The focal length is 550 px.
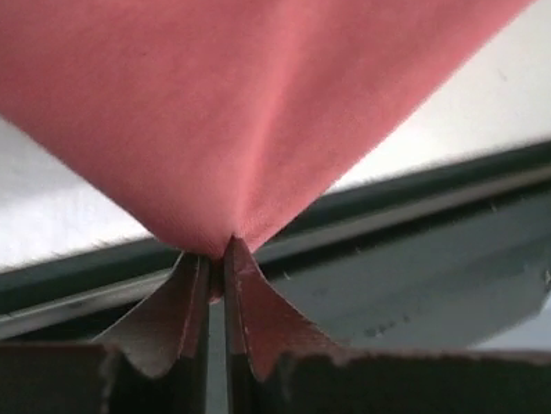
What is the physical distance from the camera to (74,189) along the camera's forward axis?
0.498ft

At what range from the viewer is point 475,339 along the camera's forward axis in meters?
0.402

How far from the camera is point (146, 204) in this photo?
135 millimetres

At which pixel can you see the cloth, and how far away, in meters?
(220, 38), 0.132 meters

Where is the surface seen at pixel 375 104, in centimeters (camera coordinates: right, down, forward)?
(2.9, -3.0, 16.1)

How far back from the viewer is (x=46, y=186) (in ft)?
0.480

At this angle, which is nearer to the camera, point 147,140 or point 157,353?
point 157,353

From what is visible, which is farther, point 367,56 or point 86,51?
point 367,56

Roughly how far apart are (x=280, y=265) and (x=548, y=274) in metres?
0.257

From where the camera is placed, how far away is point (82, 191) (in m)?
0.154

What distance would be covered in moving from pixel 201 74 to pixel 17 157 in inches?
2.11

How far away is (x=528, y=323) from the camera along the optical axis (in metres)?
0.442

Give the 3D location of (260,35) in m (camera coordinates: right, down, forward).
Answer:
(-0.004, -0.044, 0.138)

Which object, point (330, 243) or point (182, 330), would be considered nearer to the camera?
point (182, 330)

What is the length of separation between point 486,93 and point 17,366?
0.789ft

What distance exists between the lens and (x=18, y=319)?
0.167 meters

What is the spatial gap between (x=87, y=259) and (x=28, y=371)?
14.5 cm

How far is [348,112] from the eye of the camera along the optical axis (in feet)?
0.512
